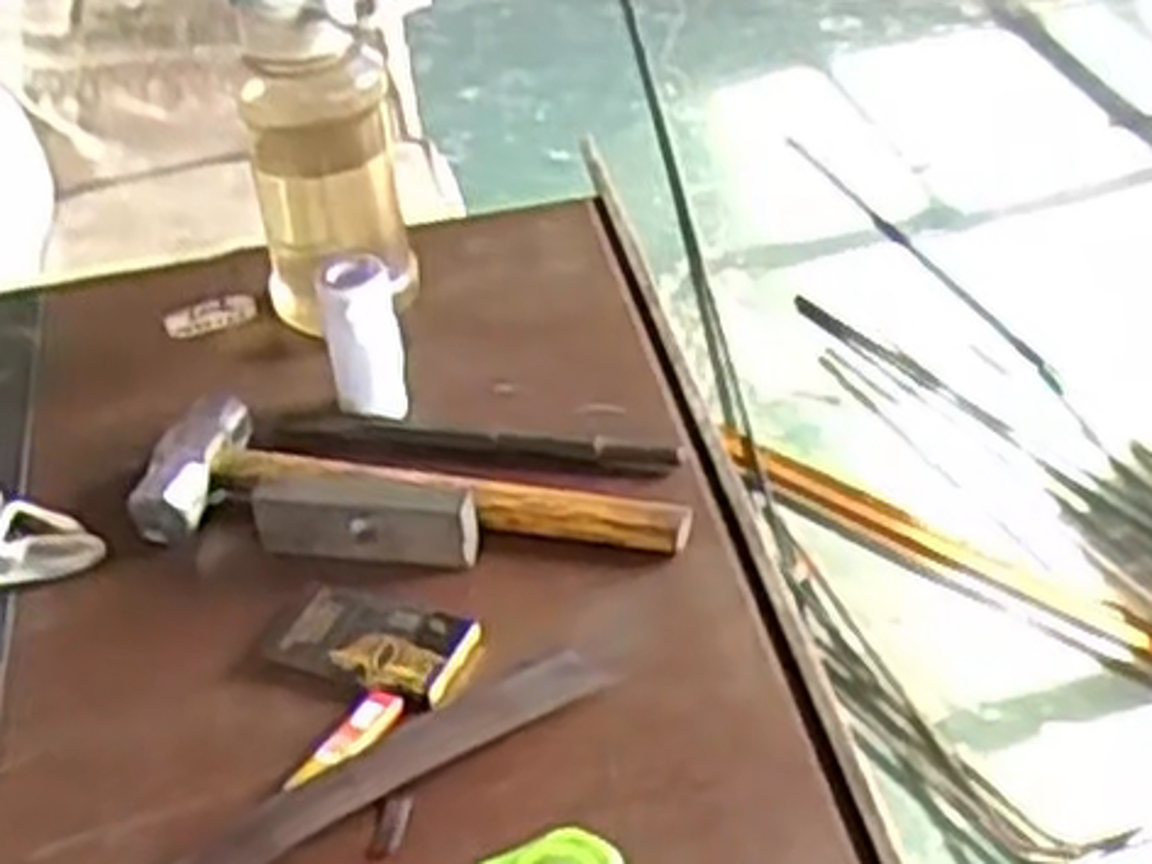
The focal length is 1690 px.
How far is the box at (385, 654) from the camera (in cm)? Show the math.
Edges: (281, 618), (465, 668)
Actual size ≈ 9.9 cm
Size in pixels = sqrt((465 - 281)^2 + (668 - 618)^2) = 191 px
Depth = focal length * actual size / size in pixels = 1690 * 9.9 / 191 = 87.6 cm
